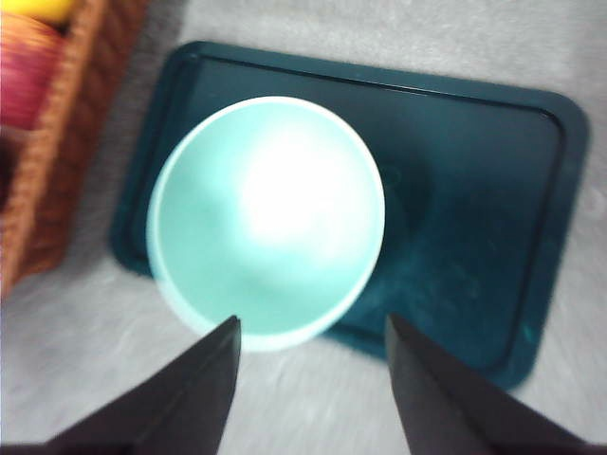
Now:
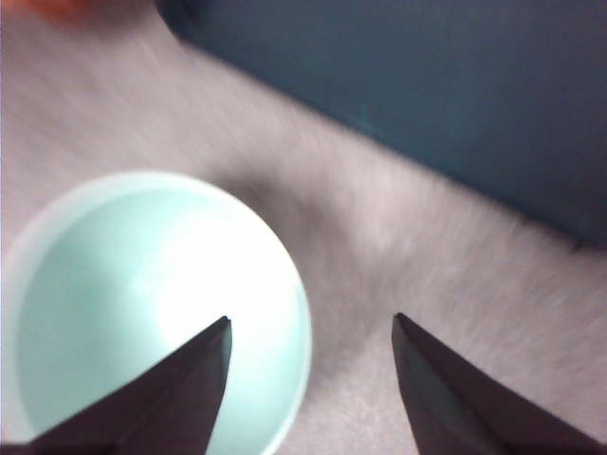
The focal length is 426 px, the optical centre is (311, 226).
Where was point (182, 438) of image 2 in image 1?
on the gripper
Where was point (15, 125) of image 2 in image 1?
[25, 355]
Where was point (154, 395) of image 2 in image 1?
on the gripper
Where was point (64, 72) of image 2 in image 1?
[50, 307]
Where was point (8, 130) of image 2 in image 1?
[20, 360]
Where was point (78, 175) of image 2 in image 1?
[75, 389]
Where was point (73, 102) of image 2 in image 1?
[61, 330]
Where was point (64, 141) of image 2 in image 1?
[61, 363]
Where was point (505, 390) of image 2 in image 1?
on the gripper
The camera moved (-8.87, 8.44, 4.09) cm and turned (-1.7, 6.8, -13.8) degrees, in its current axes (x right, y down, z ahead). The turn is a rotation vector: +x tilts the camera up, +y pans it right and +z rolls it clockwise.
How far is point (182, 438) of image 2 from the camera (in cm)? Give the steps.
Same point in image 1: it moves with the camera, so can't triangulate
Estimated depth ≈ 8.8 cm
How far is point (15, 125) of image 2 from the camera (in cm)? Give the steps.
Same point in image 1: (25, 355)
Lens distortion: small
With the camera's turn undone = (25, 355) rotated by (1.7, -6.8, 13.8) degrees = (-77, 269)
Parallax in y = 269 - 125 = 144 px
Pixels from centre = 269 - 226 = 43 px
Depth = (focal length × move down - pixels from centre × move ahead) / parallax = (426 × 8.44 - 43 × 4.09) / 144 = (3595.44 - 175.87) / 144 = 3419.57 / 144 = 23.7 cm
